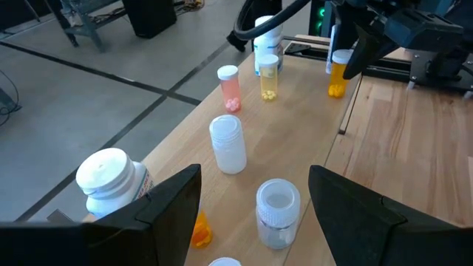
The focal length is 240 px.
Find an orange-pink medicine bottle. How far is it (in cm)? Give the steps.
Pixel: (227, 72)
Edge pixels: (221, 89), (239, 88)
Apparent size = √((239 - 221)² + (89 - 88)²) = 18 px
Physical size ≈ 2.4 cm
Distance from the camera = focal length · physical size / apparent size = 240 · 2.4 / 18 = 32.0 cm
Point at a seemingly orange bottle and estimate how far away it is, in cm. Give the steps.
Pixel: (201, 239)
Edge pixels: (199, 247), (206, 218)
Apparent size = √((206 - 199)² + (247 - 218)²) = 30 px
Physical size ≈ 2.6 cm
Distance from the camera = focal length · physical size / apparent size = 240 · 2.6 / 30 = 20.8 cm
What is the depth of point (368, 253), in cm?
6.8
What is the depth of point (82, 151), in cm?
178.0
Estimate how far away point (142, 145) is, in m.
1.744
